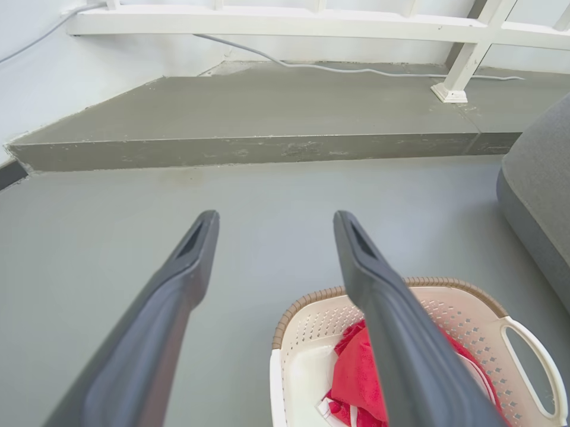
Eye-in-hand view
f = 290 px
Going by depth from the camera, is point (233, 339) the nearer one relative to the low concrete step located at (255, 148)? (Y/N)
Y
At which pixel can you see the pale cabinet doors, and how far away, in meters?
pale cabinet doors not found
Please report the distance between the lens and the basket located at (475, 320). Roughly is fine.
0.38 meters
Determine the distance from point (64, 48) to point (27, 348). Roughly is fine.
0.52 meters
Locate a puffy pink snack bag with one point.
no puffy pink snack bag visible
